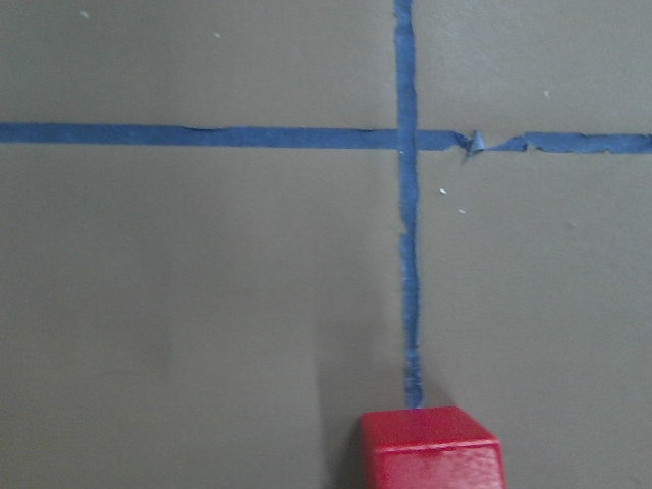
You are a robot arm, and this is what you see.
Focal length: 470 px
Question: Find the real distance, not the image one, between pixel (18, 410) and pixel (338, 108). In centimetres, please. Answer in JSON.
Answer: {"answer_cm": 21.4}

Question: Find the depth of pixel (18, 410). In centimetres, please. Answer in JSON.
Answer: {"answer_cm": 22.6}

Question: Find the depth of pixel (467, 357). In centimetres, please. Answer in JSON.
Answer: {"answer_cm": 23.3}

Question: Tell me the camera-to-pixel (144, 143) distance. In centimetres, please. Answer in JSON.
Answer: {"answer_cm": 23.7}

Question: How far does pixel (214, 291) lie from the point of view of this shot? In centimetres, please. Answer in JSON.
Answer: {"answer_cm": 23.2}

